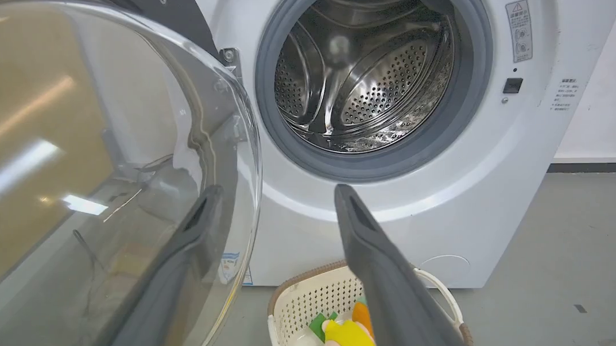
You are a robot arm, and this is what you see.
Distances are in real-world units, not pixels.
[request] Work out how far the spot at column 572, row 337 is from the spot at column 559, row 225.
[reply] 0.389 meters
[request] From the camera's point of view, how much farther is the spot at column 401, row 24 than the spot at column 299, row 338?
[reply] 0.147 meters
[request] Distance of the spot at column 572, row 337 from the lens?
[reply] 0.585 meters
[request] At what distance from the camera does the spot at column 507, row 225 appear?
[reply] 0.549 meters
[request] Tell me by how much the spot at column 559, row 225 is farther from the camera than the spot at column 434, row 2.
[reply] 0.475 meters
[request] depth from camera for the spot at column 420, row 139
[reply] 0.499 meters
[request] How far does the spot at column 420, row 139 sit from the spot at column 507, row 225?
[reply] 0.246 meters
